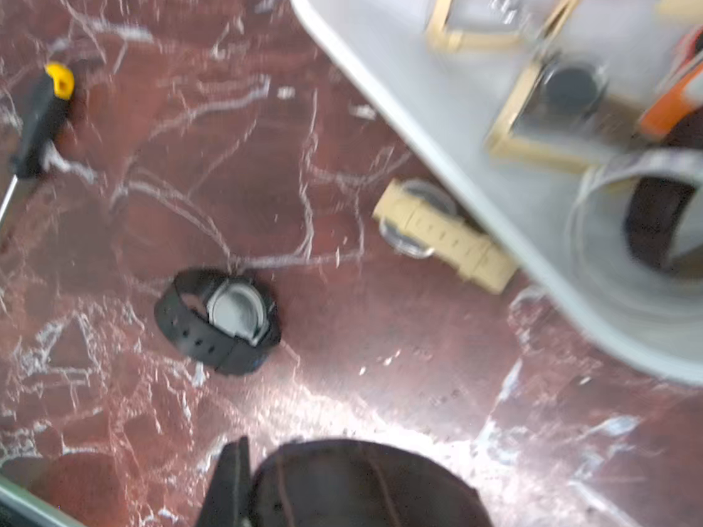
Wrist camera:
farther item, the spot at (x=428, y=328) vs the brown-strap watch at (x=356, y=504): spot at (x=428, y=328)
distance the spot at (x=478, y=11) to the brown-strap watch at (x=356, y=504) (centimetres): 22.5
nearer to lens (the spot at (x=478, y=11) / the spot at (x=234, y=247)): spot at (x=478, y=11)
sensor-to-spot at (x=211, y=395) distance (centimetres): 27.0
